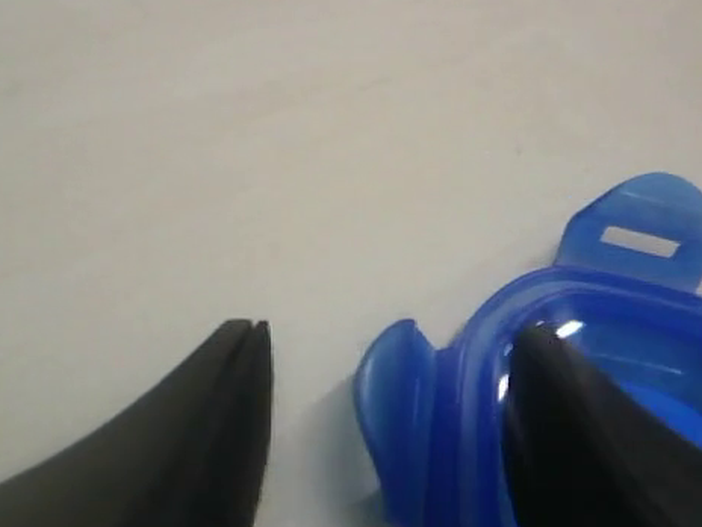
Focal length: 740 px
<question>how far the blue lid near x=646, y=338 from the spot at x=155, y=305
In mm, please. Format: JSON</question>
<answer>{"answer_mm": 98}</answer>
<question>Report the point-to-point distance between the spot at x=270, y=509 and the spot at x=24, y=3. In mm, please. Format: JSON</question>
<answer>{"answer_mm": 122}</answer>
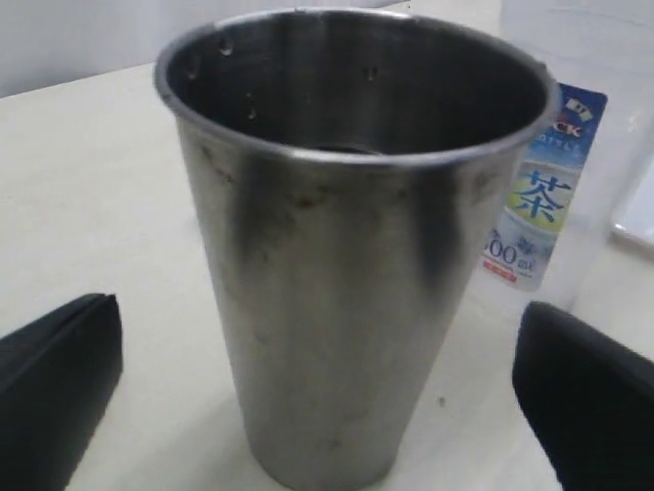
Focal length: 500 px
<question>how far the spot at x=80, y=122 from the grey stainless-steel cup near x=347, y=255
In mm, please. Format: JSON</question>
<answer>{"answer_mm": 359}</answer>
<question>Report the point-to-point distance between the spot at x=409, y=437 and the spot at x=518, y=409. In mm, please. Format: JSON</question>
<answer>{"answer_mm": 49}</answer>
